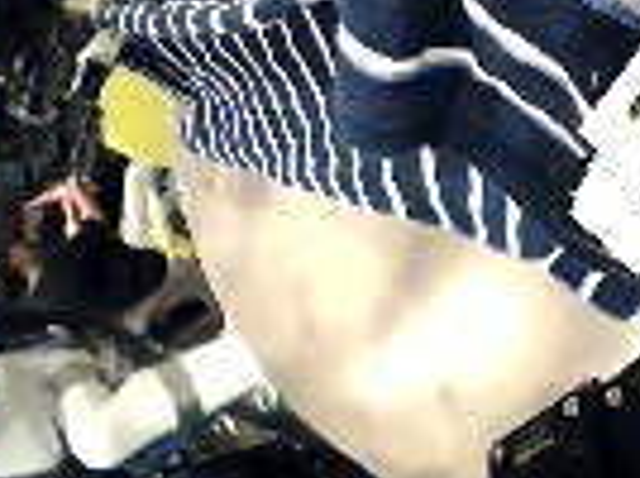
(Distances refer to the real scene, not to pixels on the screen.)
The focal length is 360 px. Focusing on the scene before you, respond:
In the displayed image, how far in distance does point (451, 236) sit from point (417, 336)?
93 mm

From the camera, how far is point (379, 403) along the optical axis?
339mm

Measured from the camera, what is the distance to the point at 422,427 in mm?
306

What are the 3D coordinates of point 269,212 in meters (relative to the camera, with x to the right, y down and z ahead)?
(-0.053, -0.027, 0.394)

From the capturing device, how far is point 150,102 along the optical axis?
1.019 metres

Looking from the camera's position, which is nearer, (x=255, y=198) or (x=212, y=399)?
(x=255, y=198)

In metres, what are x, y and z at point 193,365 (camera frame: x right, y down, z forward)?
(-0.200, 0.192, 0.563)

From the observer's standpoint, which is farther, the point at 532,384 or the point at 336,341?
the point at 336,341

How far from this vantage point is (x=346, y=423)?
0.390 m

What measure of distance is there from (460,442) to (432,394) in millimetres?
51

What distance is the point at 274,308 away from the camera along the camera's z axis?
43.1cm

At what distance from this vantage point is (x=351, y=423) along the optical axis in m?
0.383

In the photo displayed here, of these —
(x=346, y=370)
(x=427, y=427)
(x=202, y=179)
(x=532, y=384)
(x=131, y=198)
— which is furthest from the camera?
(x=131, y=198)

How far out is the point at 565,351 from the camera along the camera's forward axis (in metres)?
0.193

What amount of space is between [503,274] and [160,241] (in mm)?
1698

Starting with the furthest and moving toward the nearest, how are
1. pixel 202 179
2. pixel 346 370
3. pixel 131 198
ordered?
pixel 131 198 → pixel 202 179 → pixel 346 370

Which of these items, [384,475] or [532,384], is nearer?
[532,384]

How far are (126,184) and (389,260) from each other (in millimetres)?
1660

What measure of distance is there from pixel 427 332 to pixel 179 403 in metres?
0.419

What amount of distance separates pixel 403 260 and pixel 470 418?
14.1 cm

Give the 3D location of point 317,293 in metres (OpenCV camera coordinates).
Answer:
(-0.004, 0.053, 0.364)

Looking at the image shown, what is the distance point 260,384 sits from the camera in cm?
62.2

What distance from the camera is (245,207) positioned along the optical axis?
0.428 metres
